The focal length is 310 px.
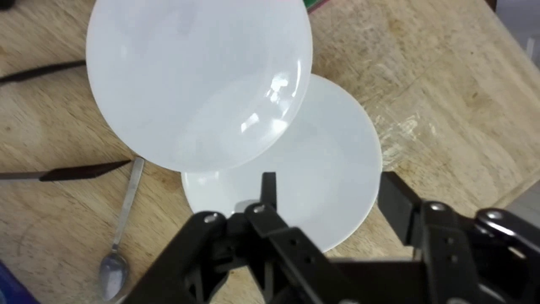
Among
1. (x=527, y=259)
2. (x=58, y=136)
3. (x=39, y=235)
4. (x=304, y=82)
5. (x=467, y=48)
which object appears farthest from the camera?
(x=39, y=235)

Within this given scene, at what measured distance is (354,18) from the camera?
0.243 m

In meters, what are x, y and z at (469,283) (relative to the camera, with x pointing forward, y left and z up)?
(0.076, -0.048, -0.031)

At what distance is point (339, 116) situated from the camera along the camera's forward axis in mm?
249

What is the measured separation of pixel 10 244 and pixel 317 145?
12.27 inches

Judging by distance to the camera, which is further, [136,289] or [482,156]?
[482,156]

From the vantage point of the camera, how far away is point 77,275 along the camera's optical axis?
312 millimetres

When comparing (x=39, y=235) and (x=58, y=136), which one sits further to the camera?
(x=39, y=235)

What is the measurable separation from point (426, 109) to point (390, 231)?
0.384 feet

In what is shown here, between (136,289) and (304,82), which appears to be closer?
(136,289)

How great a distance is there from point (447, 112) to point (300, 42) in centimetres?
14.5

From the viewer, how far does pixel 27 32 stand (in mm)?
248

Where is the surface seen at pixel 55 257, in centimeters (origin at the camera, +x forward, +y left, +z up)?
(30.6, 21.4, -10.2)

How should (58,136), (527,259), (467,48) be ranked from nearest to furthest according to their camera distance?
(527,259) < (467,48) < (58,136)

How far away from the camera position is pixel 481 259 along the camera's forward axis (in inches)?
4.54

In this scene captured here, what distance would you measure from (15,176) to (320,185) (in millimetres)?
273

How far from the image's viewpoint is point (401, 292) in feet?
0.274

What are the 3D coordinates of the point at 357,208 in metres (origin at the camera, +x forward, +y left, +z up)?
(0.274, -0.076, -0.048)

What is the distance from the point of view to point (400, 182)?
0.487 feet

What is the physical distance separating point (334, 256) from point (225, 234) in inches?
8.39

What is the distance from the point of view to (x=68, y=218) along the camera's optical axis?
11.56 inches

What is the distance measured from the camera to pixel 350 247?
0.981 ft

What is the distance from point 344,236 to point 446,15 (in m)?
0.199
